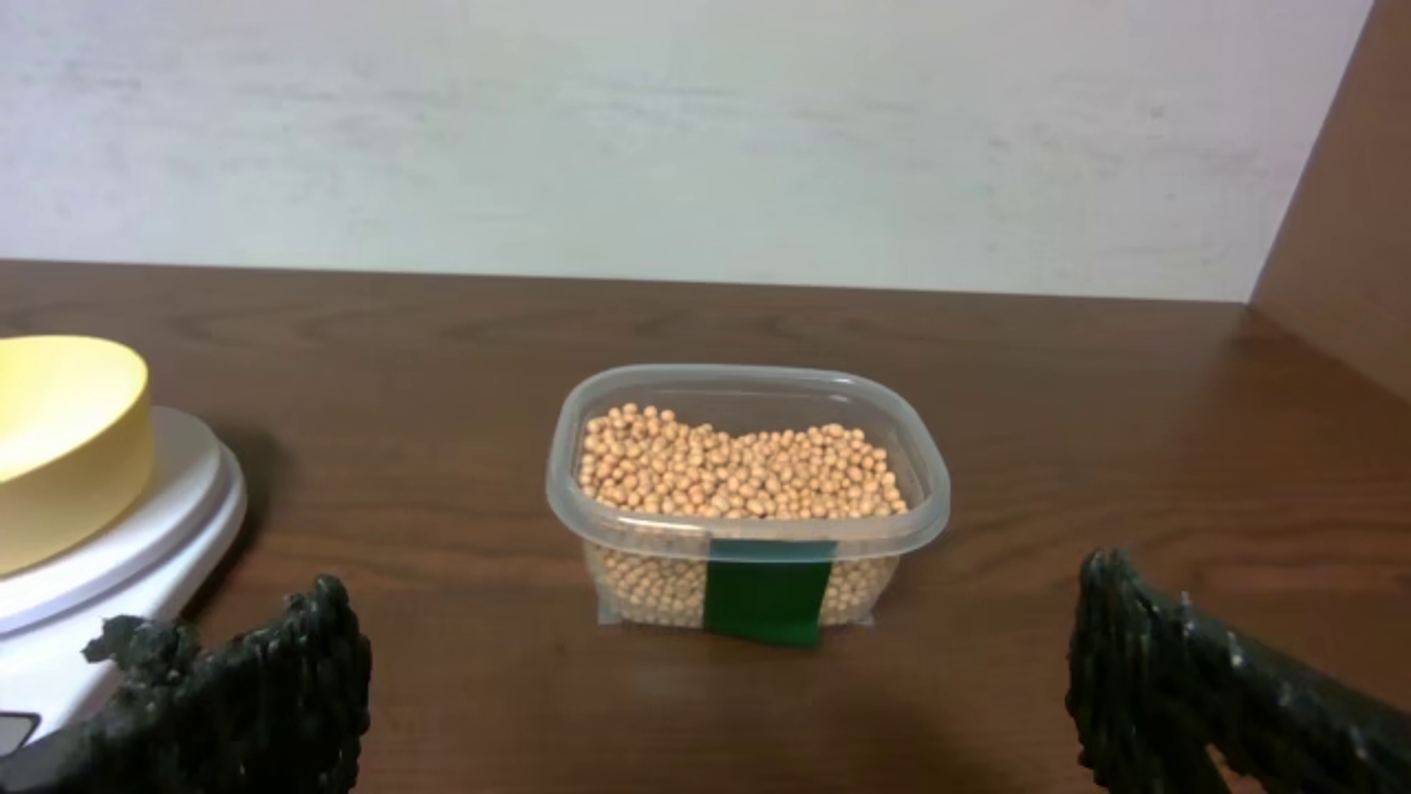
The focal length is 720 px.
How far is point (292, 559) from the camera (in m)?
0.328
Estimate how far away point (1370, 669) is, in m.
0.306
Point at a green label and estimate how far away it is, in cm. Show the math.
Position in the image: (761, 594)
Endpoints: (708, 582), (822, 595)
Size in the image = sqrt((822 - 708)**2 + (595 - 582)**2) = 115 px
Physical size ~ 4.5 cm
Distance from the camera = focal length * physical size / size in the image = 720 * 4.5 / 115 = 28.2 cm
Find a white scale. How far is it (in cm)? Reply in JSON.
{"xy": [139, 565], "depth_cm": 27.7}
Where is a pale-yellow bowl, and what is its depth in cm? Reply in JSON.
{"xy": [76, 411], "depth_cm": 31.3}
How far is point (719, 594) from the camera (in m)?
0.280
